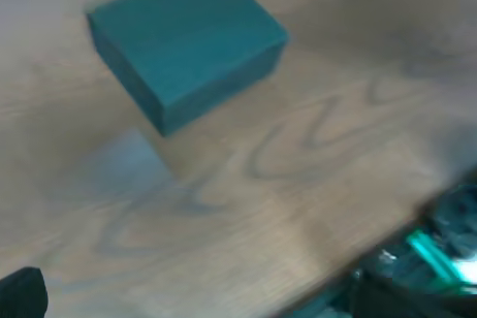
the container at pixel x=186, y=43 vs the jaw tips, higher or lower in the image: higher
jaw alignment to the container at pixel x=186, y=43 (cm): left: 1.3; up: 2.6
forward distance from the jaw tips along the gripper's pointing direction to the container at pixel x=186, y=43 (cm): 37.3
